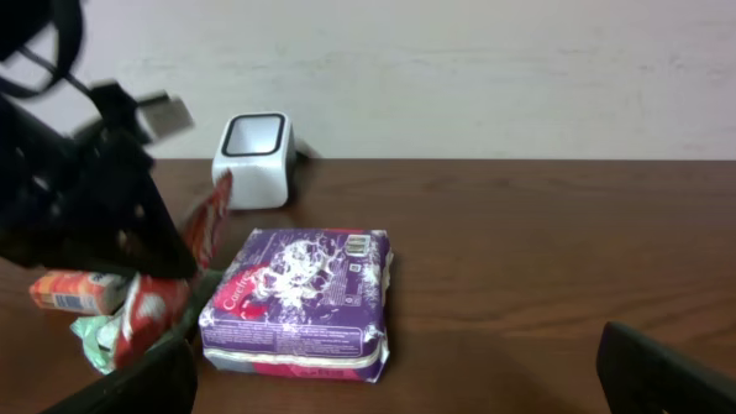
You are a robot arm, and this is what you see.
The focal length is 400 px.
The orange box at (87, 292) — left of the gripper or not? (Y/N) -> Y
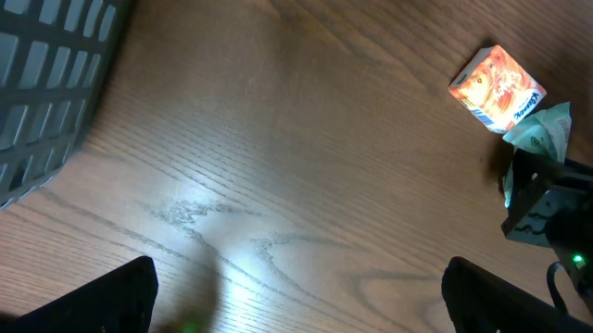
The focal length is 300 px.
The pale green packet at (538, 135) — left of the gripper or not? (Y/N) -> N
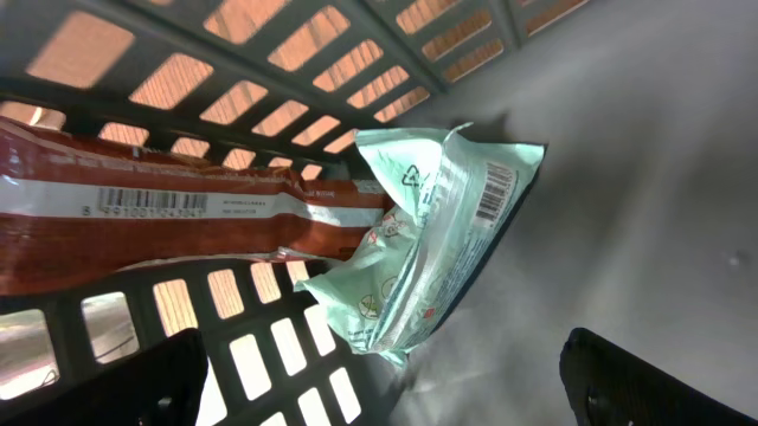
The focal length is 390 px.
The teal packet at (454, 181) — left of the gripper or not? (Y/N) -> N
